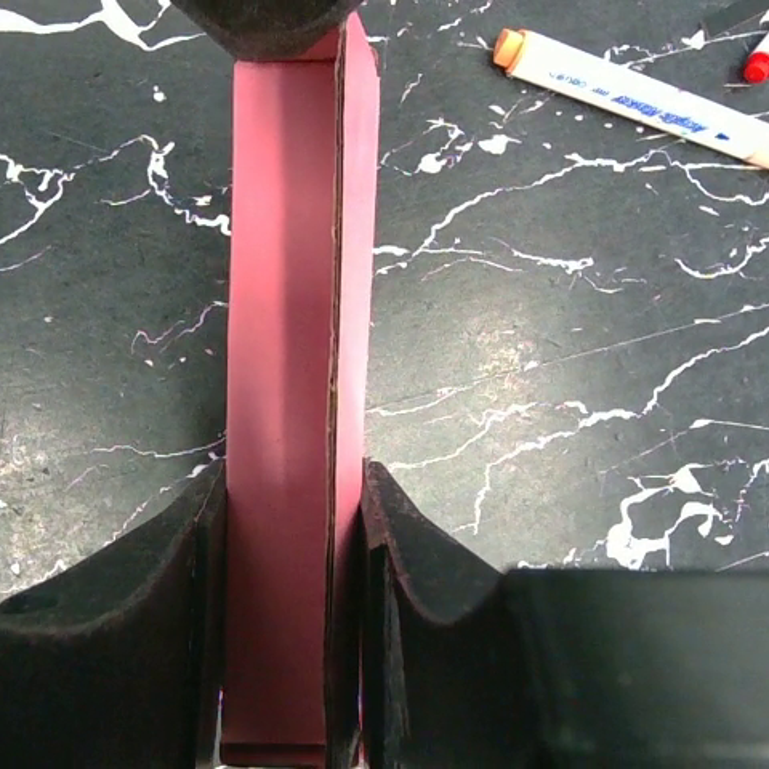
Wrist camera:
The approach depth from the fingertips to the white pen at (540, 60) is about 12.7 centimetres.
The sideways correction needed to align the end effector with the white pen at (540, 60) is 7.3 centimetres to the right.
